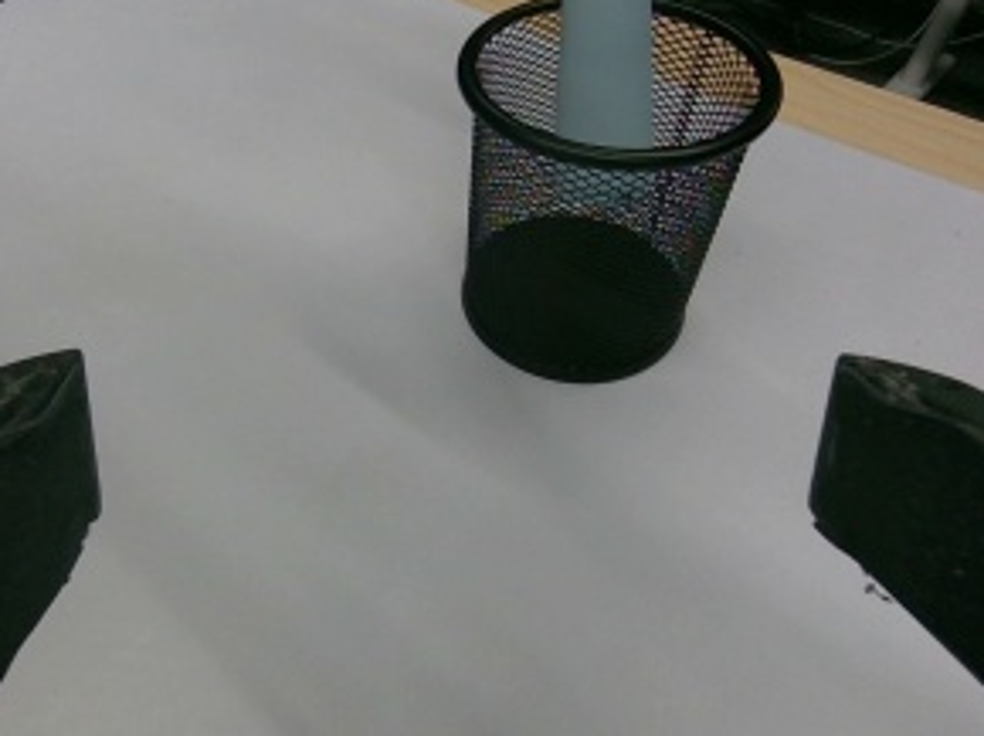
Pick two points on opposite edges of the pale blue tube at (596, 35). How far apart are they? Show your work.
Physical size ≈ 2.5 cm
Opposite edges: (564, 35), (649, 35)
Size in pixels = 649 - 564 = 85 px
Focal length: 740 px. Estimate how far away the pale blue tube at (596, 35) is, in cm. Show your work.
Depth = focal length · physical size / size in pixels = 740 · 2.5 / 85 = 21.8 cm
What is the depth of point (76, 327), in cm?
28.8
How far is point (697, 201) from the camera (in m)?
0.206
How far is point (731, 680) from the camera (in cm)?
19.5
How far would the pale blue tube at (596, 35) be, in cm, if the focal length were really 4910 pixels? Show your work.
Depth = focal length · physical size / size in pixels = 4910 · 2.5 / 85 = 144.4 cm
